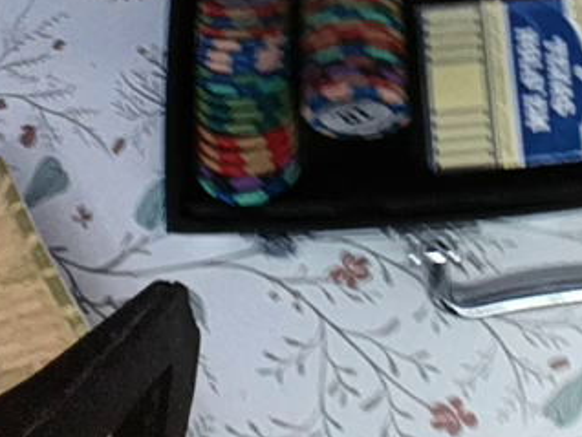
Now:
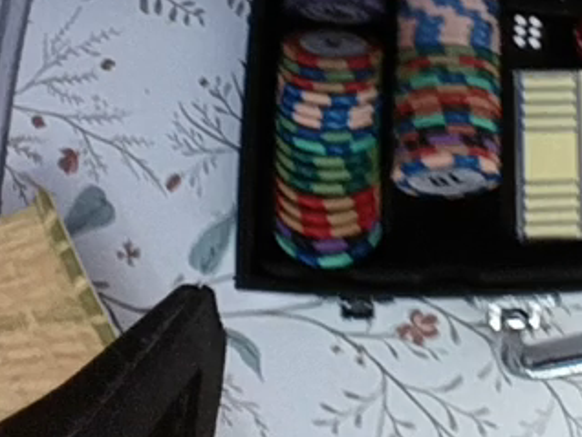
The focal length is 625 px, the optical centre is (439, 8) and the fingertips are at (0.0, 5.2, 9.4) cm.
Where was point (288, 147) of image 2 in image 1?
[205, 93]
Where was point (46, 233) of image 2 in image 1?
[3, 197]
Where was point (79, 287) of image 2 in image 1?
[31, 243]
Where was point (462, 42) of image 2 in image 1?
out of view
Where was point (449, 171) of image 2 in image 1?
[353, 104]
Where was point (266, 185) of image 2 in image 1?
[189, 132]
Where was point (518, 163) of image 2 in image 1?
[425, 95]
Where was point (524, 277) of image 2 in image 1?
[436, 204]
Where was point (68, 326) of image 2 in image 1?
[26, 285]
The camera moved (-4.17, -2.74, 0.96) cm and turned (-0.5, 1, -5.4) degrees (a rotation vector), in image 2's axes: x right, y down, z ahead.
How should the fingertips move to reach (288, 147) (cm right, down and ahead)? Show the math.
Match in image 1: (205, 93)
Lens distortion: too large to triangulate
Depth ≈ 21.4 cm
Right of the camera ≈ -5.4 cm
Down from the camera ≈ 5.0 cm
Offset = (right, down, depth) - fingertips = (-5.4, 5.0, 21.4) - (0.0, 5.2, 9.4) = (-5.4, -0.2, 12.0) cm
Between the fingers? no
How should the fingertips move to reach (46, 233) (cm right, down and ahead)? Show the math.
Match in image 1: (3, 197)
Lens distortion: too large to triangulate
Depth ≈ 19.9 cm
Right of the camera ≈ -15.2 cm
Down from the camera ≈ 8.7 cm
Offset = (right, down, depth) - fingertips = (-15.2, 8.7, 19.9) - (0.0, 5.2, 9.4) = (-15.2, 3.5, 10.5) cm
Between the fingers? no
